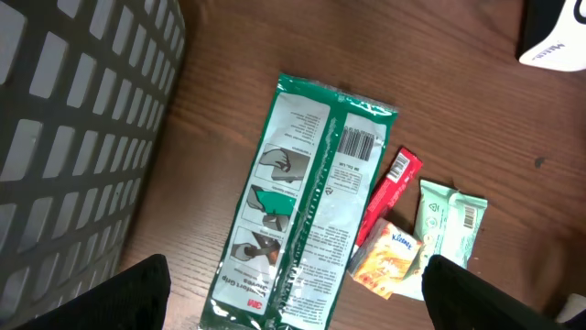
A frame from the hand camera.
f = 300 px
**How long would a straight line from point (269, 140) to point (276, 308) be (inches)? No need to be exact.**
roughly 7 in

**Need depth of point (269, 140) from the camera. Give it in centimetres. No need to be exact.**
I'd estimate 32 cm.

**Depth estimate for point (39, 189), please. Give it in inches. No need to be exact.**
5 in.

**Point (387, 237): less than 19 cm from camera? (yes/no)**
No.

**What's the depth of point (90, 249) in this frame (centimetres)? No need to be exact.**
The camera is 21 cm from point (90, 249).

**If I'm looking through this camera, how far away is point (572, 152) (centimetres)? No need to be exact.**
37 cm or so.

